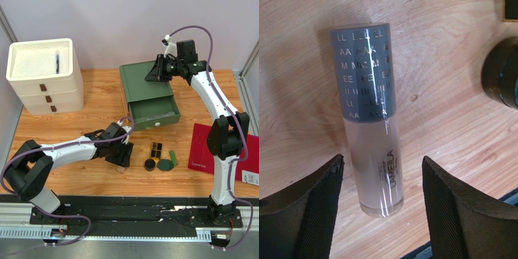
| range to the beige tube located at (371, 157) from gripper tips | 22 mm. |
